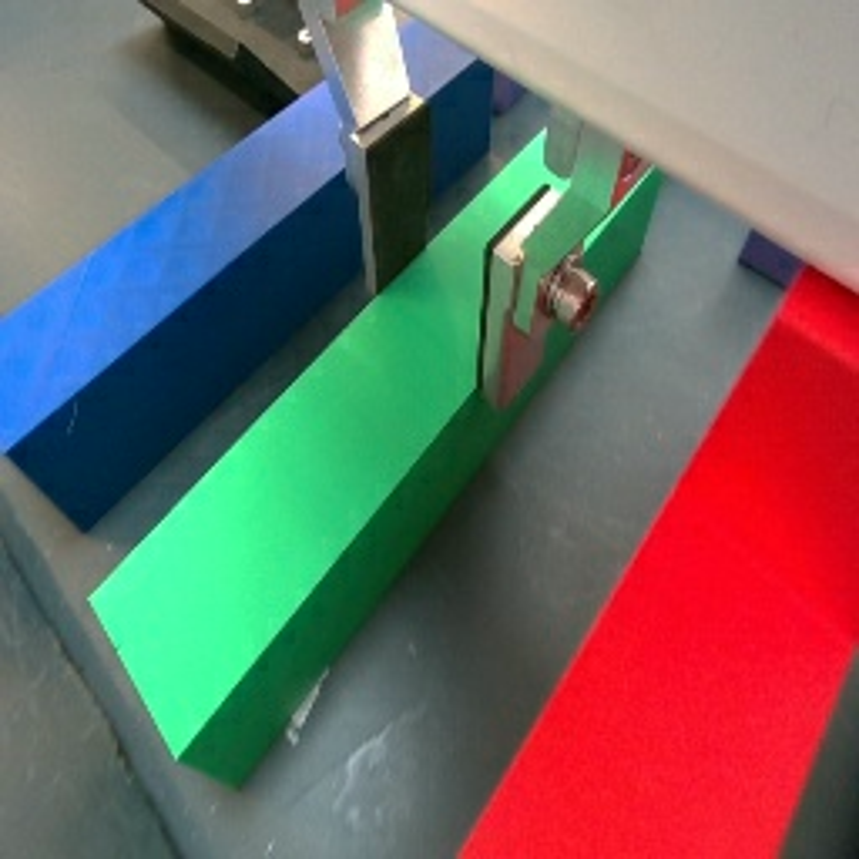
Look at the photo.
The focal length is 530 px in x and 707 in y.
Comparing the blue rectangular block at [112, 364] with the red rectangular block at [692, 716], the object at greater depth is the blue rectangular block.
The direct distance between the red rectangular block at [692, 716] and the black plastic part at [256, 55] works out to 29.4 centimeters.
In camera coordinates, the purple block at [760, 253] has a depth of 19.8 centimeters.
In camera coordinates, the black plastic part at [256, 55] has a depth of 27.2 centimeters.
